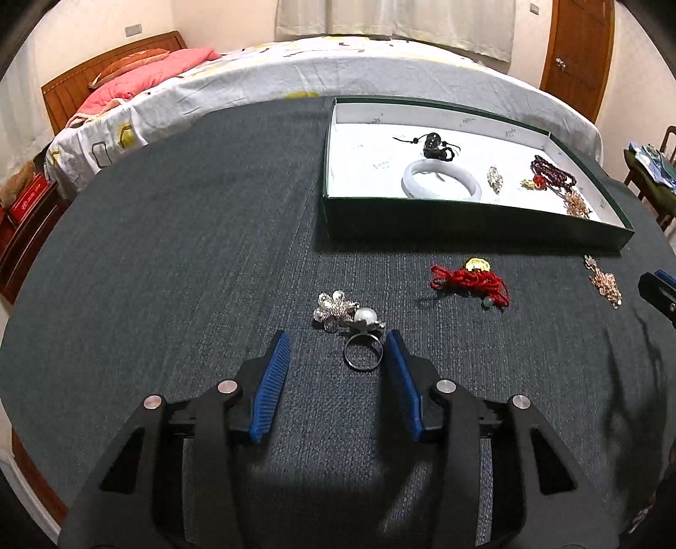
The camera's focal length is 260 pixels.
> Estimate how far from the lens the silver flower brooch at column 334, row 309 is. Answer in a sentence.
The scene depth at the silver flower brooch at column 334, row 309 is 13.1 cm.
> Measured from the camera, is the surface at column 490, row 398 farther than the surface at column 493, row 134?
No.
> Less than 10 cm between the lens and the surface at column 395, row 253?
No.
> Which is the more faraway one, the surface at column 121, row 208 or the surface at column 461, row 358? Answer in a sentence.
Of the surface at column 121, row 208 and the surface at column 461, row 358, the more remote from the camera is the surface at column 121, row 208.
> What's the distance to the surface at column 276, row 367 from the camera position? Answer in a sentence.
Looking through the camera, the surface at column 276, row 367 is about 9.3 cm away.
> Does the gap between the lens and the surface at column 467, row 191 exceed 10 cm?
Yes.
